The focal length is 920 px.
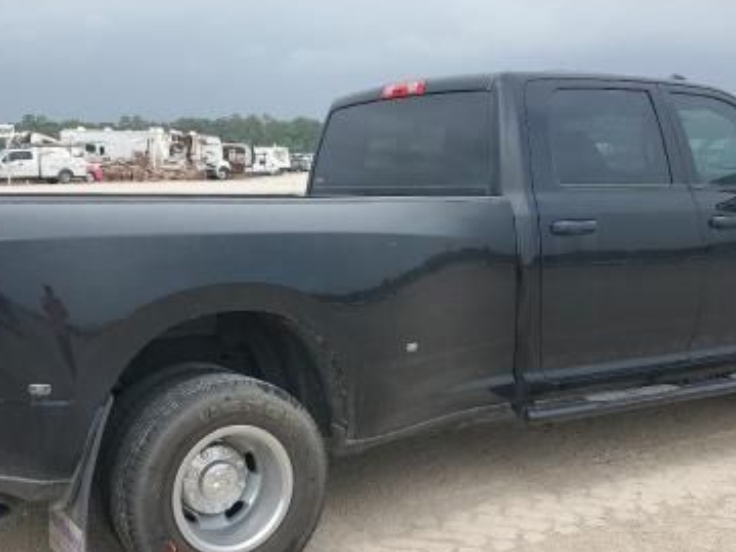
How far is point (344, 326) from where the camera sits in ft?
11.2

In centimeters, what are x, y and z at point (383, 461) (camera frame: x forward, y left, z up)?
(467, -8, -95)

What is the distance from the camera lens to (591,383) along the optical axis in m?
4.19

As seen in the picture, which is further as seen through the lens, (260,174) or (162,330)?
(260,174)

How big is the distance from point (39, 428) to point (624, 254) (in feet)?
8.65

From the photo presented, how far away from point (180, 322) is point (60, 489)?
673mm

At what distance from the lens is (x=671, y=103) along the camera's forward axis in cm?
469

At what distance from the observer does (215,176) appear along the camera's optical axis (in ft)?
192

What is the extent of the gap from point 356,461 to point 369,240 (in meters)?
1.64

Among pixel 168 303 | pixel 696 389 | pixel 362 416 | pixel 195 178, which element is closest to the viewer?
pixel 168 303

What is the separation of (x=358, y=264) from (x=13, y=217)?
123 centimetres

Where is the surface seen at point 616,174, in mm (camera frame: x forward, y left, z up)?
(4370, -1151, 466)

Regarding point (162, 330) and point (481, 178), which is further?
point (481, 178)

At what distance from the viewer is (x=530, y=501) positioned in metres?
4.12

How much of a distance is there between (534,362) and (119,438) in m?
1.83

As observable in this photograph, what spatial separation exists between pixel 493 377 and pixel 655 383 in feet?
3.32

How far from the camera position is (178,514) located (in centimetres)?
305

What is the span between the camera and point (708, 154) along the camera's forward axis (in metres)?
4.74

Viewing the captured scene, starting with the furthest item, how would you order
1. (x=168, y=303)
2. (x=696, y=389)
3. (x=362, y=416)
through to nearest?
1. (x=696, y=389)
2. (x=362, y=416)
3. (x=168, y=303)

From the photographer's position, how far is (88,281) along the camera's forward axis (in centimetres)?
284

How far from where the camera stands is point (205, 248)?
3.07 m

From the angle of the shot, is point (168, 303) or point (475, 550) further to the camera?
point (475, 550)

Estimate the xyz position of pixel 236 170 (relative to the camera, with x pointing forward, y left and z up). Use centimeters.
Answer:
(6379, 912, 723)
